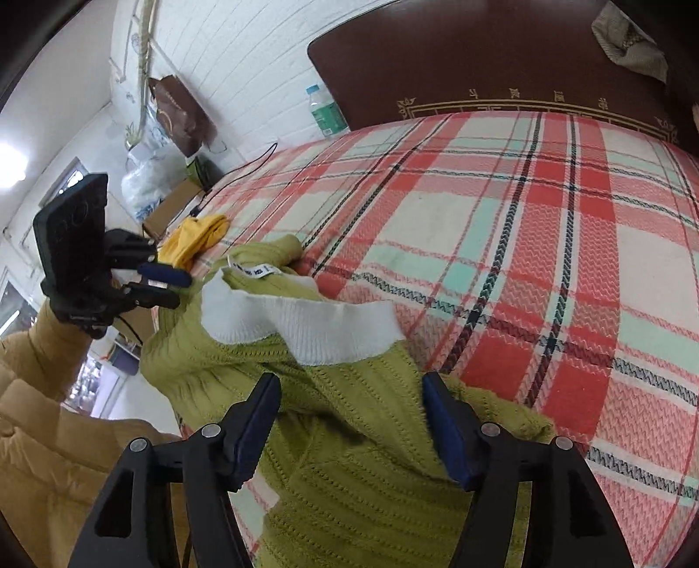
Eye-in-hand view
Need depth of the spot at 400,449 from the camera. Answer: Roughly 9.4 centimeters from the viewpoint.
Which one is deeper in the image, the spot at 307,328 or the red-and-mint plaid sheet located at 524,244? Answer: The red-and-mint plaid sheet located at 524,244.
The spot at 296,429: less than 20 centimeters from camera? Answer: Yep
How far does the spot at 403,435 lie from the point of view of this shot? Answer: The depth is 9.5 centimeters.
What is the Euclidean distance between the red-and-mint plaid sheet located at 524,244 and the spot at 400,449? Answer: Roughly 15.8 centimeters in a straight line.
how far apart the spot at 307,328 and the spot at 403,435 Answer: Estimated: 6.1 centimeters.
